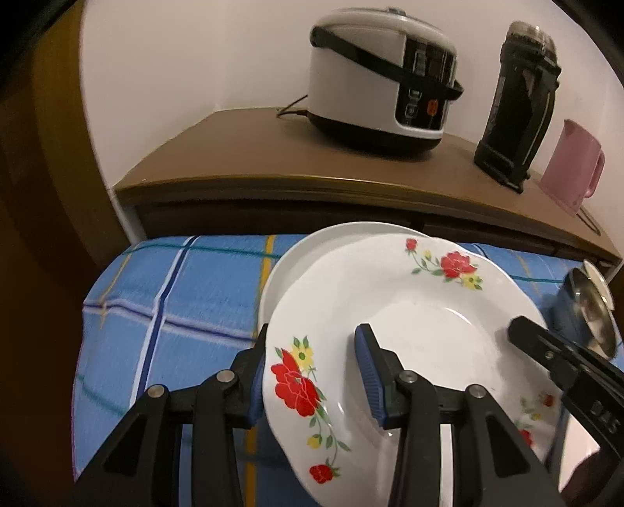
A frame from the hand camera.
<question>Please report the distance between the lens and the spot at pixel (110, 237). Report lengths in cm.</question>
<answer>Approximately 20.6 centimetres</answer>
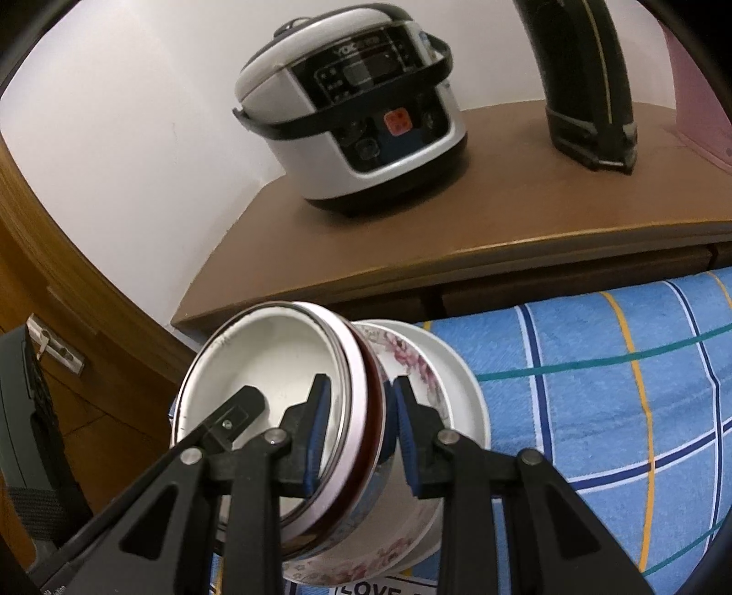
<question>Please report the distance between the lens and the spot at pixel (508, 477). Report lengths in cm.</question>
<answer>Approximately 6.1 centimetres</answer>
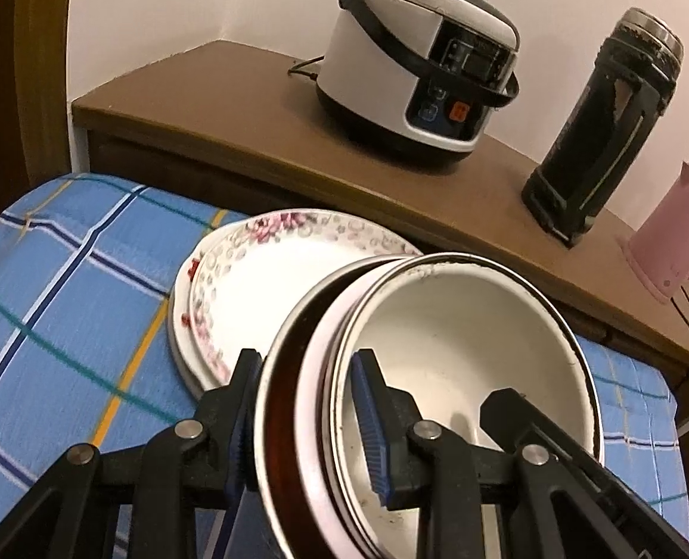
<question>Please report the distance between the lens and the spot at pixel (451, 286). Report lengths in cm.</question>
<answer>Approximately 12.5 centimetres</answer>
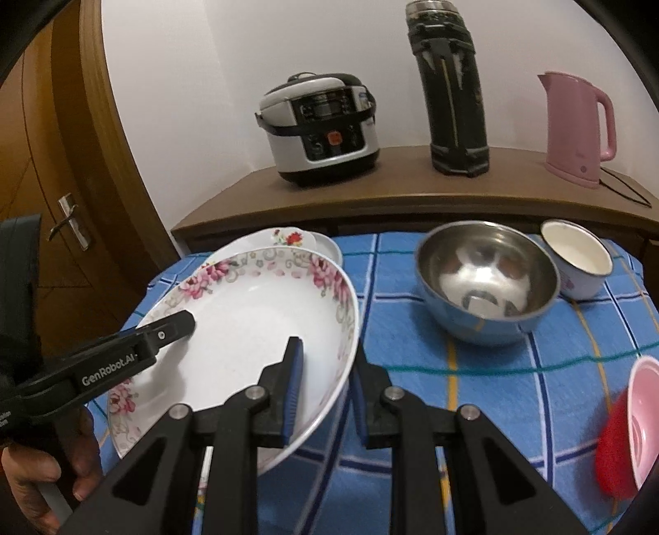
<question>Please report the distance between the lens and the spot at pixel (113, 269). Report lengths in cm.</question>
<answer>Approximately 51.3 centimetres</answer>
